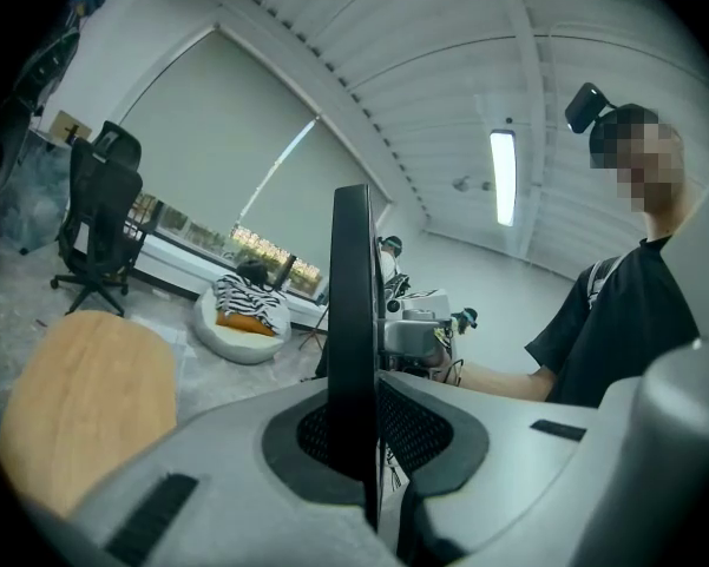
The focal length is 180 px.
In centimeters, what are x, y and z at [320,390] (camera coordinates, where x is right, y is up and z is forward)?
(-1.7, -5.3, 8.0)

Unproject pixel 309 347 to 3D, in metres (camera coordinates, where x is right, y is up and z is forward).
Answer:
(-0.566, -0.800, 2.135)

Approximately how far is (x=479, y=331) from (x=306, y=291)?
2.692m

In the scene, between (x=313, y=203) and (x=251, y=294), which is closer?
(x=251, y=294)

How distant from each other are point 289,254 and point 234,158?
1.253 meters

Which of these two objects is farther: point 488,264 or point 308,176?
point 488,264

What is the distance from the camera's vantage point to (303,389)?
0.081 meters

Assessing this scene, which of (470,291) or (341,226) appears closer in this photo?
(341,226)

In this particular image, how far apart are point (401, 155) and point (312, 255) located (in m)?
1.917

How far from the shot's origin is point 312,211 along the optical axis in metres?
2.136

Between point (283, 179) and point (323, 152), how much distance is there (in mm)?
612

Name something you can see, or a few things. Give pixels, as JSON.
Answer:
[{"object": "black office chair", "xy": [98, 219]}]

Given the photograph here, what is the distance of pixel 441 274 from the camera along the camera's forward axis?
2925mm

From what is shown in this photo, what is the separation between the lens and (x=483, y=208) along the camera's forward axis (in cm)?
210.2

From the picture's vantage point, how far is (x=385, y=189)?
8.348ft

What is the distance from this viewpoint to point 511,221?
1.553m

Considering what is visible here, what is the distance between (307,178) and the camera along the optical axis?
191.3 cm

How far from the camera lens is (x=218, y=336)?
1091 millimetres
